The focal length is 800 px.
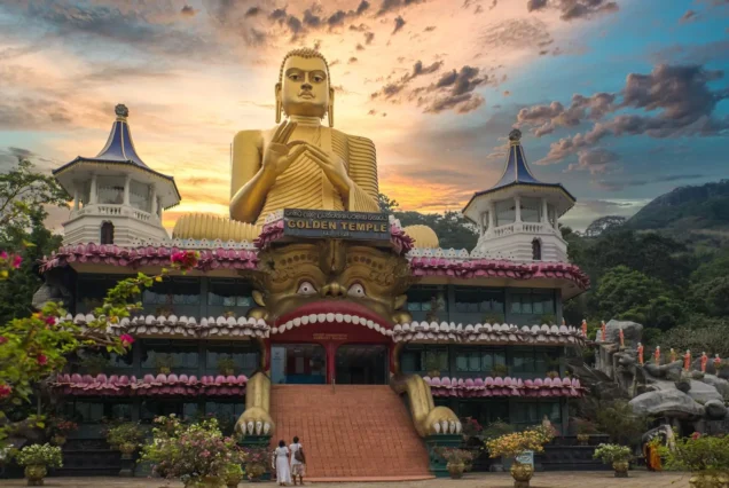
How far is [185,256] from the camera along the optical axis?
9750 millimetres

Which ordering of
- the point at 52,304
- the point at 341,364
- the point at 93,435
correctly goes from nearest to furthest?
the point at 52,304 < the point at 93,435 < the point at 341,364

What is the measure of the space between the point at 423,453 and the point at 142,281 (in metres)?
15.8

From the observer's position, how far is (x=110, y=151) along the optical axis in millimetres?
34281

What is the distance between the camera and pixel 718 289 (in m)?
57.0

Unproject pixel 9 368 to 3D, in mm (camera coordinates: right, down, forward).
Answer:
(-3641, 1276, 8203)

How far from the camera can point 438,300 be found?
30703 mm

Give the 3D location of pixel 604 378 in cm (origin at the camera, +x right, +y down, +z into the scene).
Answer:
(1060, 595, 3528)

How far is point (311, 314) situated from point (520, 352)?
27.4 feet

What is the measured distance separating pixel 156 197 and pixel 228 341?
10970mm

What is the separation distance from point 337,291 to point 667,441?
1210 cm

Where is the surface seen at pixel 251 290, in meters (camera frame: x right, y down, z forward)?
(-4.15, 1.71, 29.41)

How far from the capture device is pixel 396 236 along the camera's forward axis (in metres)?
28.2

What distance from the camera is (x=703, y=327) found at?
53.5 metres

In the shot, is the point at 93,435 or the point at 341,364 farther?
the point at 341,364

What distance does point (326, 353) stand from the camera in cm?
2944

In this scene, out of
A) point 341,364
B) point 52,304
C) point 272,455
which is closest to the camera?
point 52,304

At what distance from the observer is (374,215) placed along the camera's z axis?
91.2 feet

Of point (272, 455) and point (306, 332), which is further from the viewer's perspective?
point (306, 332)

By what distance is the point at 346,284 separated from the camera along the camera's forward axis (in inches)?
1143

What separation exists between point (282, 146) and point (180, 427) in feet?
53.4

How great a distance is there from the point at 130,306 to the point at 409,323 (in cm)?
1959

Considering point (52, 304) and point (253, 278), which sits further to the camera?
point (253, 278)
